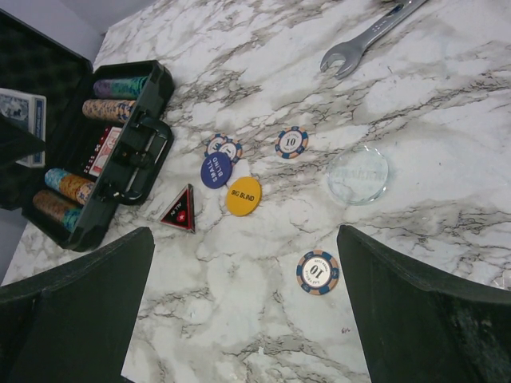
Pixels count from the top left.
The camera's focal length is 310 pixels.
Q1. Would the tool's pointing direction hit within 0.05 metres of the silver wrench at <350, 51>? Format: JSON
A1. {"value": false}

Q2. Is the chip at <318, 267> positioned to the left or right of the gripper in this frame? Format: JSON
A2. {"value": "right"}

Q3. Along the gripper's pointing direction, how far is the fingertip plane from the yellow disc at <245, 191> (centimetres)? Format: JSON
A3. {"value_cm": 15.4}

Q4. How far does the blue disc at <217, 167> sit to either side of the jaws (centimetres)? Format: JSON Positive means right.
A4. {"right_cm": -4.3}

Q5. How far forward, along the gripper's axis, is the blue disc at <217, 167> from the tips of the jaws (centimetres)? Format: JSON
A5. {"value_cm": 19.7}

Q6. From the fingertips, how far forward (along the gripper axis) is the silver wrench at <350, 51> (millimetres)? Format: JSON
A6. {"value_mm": 265}

